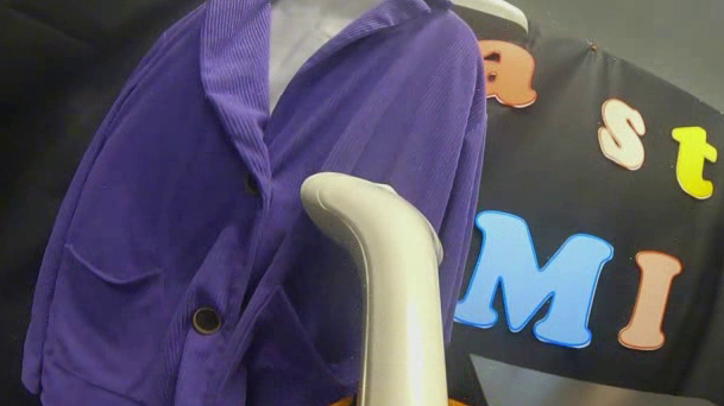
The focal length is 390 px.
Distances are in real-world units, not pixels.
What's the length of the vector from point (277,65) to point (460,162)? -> 19.2 cm
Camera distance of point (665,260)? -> 78.7 cm
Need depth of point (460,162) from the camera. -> 31.4 cm
